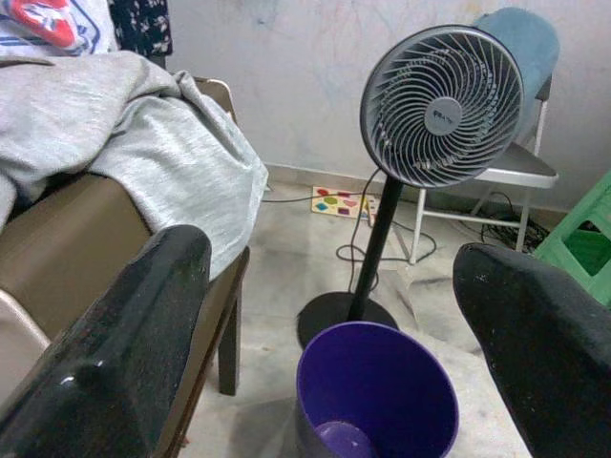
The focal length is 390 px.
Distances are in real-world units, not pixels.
Find the distance between the spot at pixel (270, 315) and the spot at pixel (579, 204). Reply in plain English.

The distance is about 93.2 cm.

How far would I have to move to get from the spot at pixel (225, 180) to the spot at pixel (264, 313) in a straight line? Reply in plain English.

About 79.9 cm.

How far back from the lens is the spot at pixel (270, 315)? Reply in plain English.

Estimated at 107.4 cm.

Camera-wise, the spot at pixel (225, 180) or the spot at pixel (579, 204), which is closer? Reply in plain English.

It looks like the spot at pixel (225, 180) is nearer.

Estimate the distance that separates the spot at pixel (160, 322) and the spot at pixel (18, 101). Reply in plain English.

It comes to 22.5 cm.

What is the depth value of the spot at pixel (519, 97)? Reply in plain English.

Depth: 59.6 cm.

